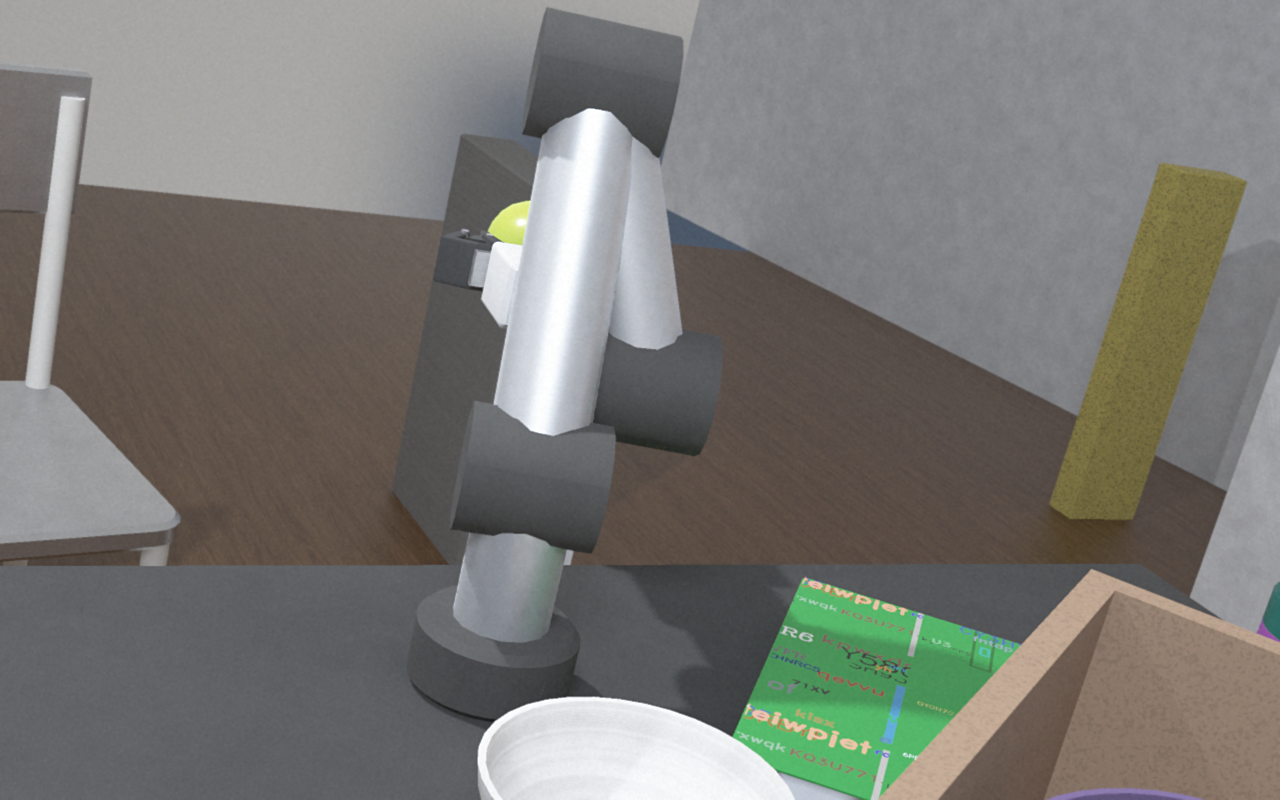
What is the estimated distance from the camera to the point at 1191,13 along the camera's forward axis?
14.818ft

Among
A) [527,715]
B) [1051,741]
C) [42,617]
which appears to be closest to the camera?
[1051,741]

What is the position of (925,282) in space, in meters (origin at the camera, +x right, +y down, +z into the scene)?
(0.851, -0.350, 5.241)

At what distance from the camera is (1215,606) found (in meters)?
3.35

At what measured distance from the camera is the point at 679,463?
12.329 ft

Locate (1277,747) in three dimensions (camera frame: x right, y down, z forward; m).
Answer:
(0.232, 0.126, 0.639)

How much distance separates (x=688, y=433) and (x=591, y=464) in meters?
0.07

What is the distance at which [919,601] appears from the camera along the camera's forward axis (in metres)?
1.05

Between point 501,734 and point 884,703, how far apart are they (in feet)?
0.72

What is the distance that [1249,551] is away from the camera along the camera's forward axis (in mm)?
3288

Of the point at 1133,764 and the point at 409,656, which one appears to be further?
the point at 409,656

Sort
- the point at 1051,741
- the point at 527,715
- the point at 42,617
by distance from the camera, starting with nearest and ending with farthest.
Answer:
the point at 1051,741, the point at 527,715, the point at 42,617

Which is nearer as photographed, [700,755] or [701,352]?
[700,755]

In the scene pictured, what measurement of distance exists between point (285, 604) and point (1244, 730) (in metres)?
0.45

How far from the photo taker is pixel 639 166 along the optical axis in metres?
0.81

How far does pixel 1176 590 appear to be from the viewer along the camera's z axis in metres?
1.17

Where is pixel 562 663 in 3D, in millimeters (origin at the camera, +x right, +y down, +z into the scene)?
(-36, 121, 806)

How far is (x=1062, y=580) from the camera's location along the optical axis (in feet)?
3.73

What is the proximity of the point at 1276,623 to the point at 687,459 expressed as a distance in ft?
9.70

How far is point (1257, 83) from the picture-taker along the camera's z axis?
4.38 meters

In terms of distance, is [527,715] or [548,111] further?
[548,111]

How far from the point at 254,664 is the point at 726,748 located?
224 mm

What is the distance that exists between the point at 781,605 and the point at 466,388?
6.644 feet
